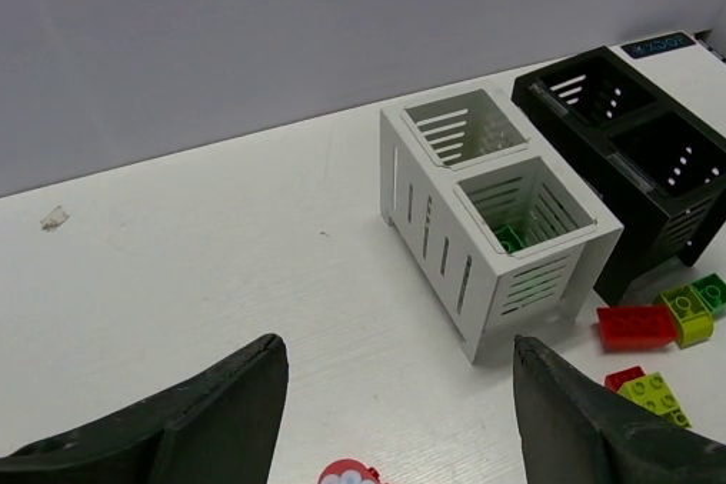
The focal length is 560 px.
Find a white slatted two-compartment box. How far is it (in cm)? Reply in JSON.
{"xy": [490, 166], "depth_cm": 42.6}
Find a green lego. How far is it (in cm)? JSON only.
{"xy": [719, 297], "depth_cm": 51.2}
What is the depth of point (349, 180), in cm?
59.1
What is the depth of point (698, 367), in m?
0.482
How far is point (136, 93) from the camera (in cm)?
53.6
